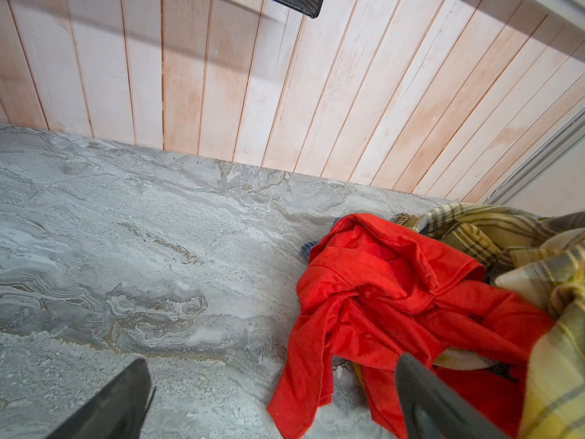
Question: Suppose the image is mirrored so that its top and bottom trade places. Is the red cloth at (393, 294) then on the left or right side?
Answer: right

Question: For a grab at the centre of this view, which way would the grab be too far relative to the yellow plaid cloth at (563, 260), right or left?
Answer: left

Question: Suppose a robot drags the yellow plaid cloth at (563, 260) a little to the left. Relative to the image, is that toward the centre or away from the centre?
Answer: toward the centre

